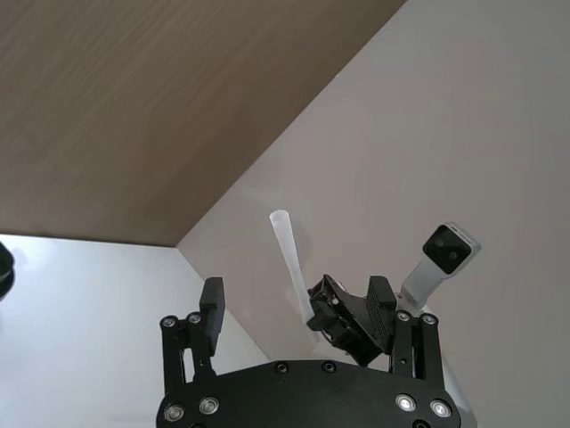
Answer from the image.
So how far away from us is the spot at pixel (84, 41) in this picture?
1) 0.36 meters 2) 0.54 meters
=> 1
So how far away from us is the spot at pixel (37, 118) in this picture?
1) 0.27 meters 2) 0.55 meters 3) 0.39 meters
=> 3
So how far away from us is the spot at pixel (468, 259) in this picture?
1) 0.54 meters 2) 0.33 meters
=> 2
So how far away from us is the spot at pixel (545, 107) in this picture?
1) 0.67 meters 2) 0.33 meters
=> 1
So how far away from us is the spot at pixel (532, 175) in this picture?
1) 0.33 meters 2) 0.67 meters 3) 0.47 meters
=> 2
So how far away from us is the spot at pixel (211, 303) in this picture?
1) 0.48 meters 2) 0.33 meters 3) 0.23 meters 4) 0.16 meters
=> 4
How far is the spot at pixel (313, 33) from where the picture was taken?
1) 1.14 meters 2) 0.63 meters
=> 2
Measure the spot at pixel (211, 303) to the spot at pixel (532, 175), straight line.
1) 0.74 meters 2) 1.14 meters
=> 1
